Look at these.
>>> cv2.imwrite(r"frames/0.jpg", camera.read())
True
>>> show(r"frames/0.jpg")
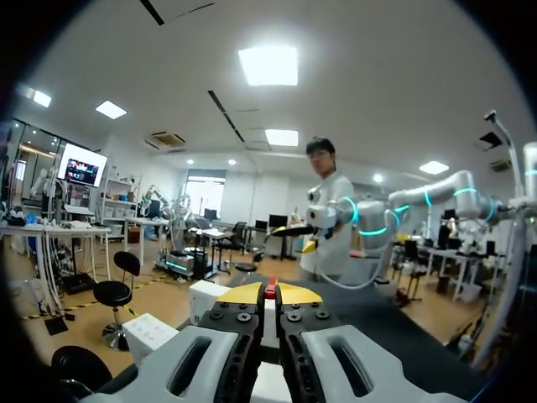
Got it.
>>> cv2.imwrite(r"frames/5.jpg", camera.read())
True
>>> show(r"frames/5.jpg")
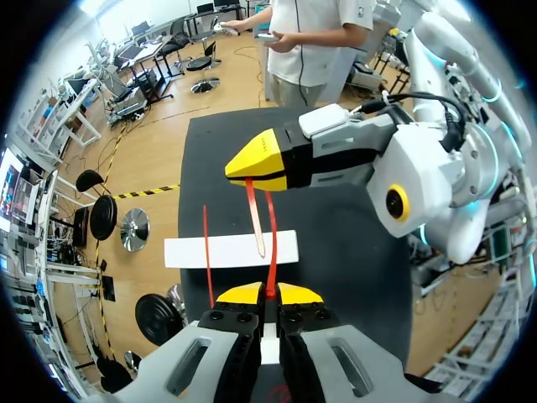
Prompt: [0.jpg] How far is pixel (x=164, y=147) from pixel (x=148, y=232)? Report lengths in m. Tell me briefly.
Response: About 2.49 m apart.

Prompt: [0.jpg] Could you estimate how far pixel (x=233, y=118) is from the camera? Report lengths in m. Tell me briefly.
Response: That's 2.69 m.

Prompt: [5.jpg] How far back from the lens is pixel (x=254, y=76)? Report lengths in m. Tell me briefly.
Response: Approximately 1.82 m.

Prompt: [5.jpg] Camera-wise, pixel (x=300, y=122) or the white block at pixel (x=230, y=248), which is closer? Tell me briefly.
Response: That would be pixel (x=300, y=122).

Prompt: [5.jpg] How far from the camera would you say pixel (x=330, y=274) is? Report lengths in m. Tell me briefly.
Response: Pixel (x=330, y=274) sits about 0.42 m away.

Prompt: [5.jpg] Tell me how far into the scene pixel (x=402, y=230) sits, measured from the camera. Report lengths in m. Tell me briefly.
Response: Roughly 0.11 m from the viewpoint.

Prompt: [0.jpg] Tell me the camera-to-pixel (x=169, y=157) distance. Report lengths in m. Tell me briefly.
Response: The depth is 4.59 m.

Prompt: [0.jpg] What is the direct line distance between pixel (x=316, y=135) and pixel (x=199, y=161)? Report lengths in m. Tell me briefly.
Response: Estimated: 3.55 m.

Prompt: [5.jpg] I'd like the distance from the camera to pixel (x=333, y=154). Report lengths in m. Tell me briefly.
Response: Roughly 0.12 m.

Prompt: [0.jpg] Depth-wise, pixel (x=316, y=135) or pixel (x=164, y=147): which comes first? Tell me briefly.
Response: Pixel (x=316, y=135) is closer.

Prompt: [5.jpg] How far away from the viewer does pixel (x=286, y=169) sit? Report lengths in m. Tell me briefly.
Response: 0.13 m.

